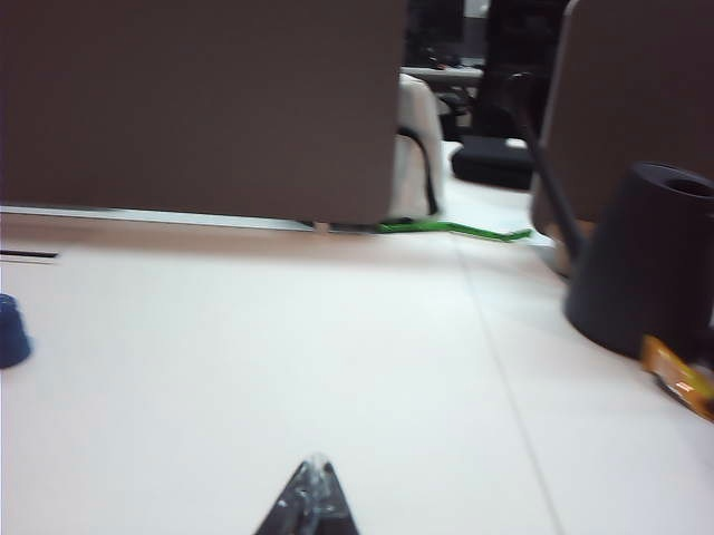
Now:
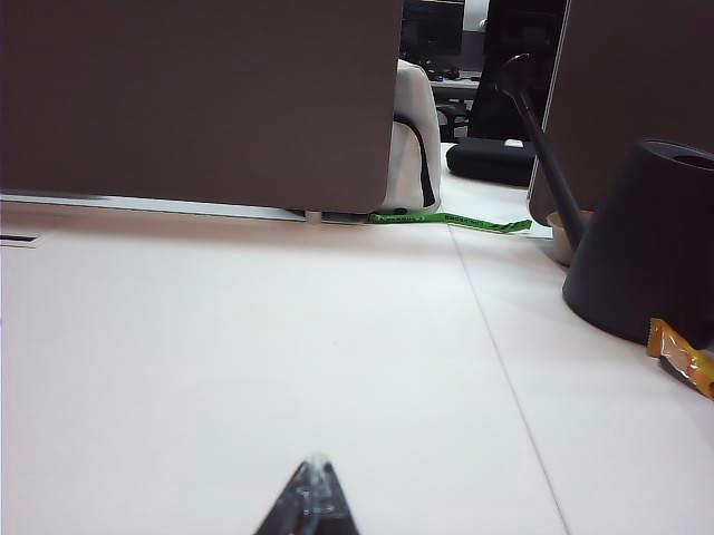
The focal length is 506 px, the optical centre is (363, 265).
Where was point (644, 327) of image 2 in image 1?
[637, 342]
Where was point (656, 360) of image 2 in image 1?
[650, 376]
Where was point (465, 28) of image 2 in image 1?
[466, 14]
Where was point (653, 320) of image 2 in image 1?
[646, 336]
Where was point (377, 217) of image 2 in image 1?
[383, 227]
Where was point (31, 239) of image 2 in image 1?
[49, 255]
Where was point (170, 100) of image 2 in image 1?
[180, 118]
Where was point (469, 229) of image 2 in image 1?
[472, 237]
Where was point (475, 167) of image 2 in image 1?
[478, 170]
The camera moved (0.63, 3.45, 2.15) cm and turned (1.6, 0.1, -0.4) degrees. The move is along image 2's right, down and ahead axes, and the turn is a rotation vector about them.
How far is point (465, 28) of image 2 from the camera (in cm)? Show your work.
In image 1: (466, 14)
Lens distortion: small
Without the rotation = (466, 14) rotated by (-1.6, -0.1, 0.4) degrees = (465, 32)
Parallax in y = 32 - 28 = 4 px, too small to triangulate
Depth ≈ 449.5 cm
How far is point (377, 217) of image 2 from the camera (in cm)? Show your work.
In image 1: (383, 227)
Lens distortion: small
Without the rotation = (383, 227) rotated by (-1.6, -0.1, 0.4) degrees = (382, 241)
Parallax in y = 241 - 217 = 24 px
Pixels from centre = 241 - 265 = -24 px
Depth = (focal length · move down - pixels from centre · move ahead) / parallax = (506 · 3.45 - (-24) · 2.15) / 24 = (1745.7 - (-51.6)) / 24 = 1797.3 / 24 = 74.9 cm
